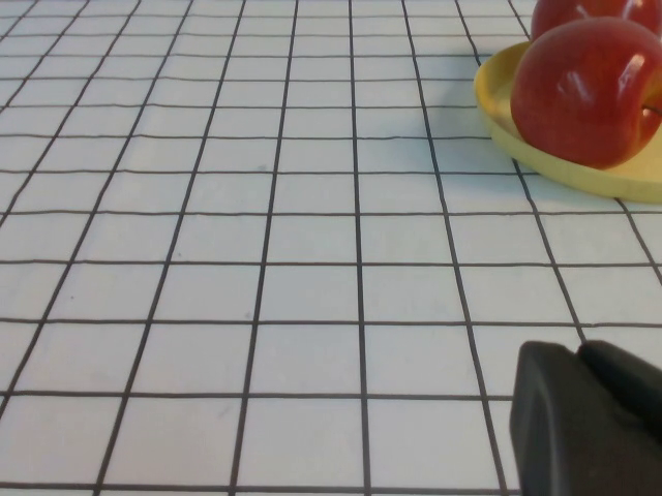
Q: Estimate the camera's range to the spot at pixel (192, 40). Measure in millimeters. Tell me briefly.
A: Along the camera's viewing axis, the spot at pixel (192, 40) is 507 millimeters out.
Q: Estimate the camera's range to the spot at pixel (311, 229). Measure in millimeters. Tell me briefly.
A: Along the camera's viewing axis, the spot at pixel (311, 229) is 335 millimeters out.
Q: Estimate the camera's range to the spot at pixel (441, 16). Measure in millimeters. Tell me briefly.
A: Along the camera's viewing axis, the spot at pixel (441, 16) is 534 millimeters out.
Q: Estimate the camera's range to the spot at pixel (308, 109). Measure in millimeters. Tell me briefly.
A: Along the camera's viewing axis, the spot at pixel (308, 109) is 427 millimeters out.
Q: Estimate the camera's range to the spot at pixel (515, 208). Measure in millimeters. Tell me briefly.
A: Along the camera's viewing axis, the spot at pixel (515, 208) is 344 millimeters out.
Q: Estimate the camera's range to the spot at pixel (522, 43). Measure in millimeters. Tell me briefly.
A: Along the camera's viewing axis, the spot at pixel (522, 43) is 443 millimeters out.
